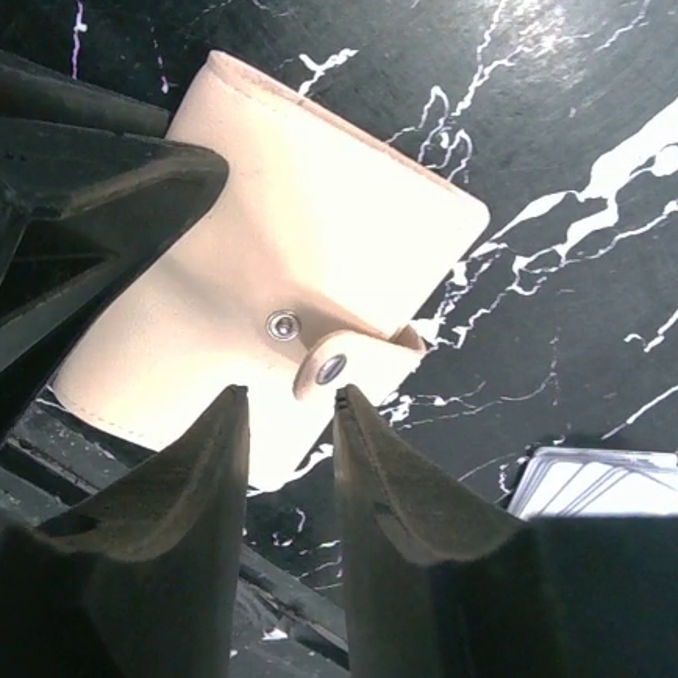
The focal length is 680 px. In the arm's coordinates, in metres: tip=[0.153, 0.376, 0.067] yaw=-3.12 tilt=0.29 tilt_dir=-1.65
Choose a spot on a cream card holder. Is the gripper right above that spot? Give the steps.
Cream card holder: at (275, 302)
Spot straight below the gripper: (285, 317)
Offset right in the image ≈ -0.002 m
Offset up in the image ≈ 0.004 m
Image right, in the arm's axes = (cos(yaw), sin(yaw)) = (cos(-3.12), sin(-3.12)) = (-1.000, -0.022)
Image up, in the arm's axes = (-sin(yaw), cos(yaw)) = (0.022, -1.000)
Move = offset right · image right + offset up · image up = -0.002 · (-1.000, -0.022) + 0.004 · (0.022, -1.000) = (0.002, -0.004) m
Goal = tip + move = (0.153, 0.376) + (0.002, -0.004) = (0.155, 0.372) m
Length of the move = √(0.002² + (-0.004)²) = 0.004 m
Lined up (within 0.02 m)? 0.004 < 0.02, so yes
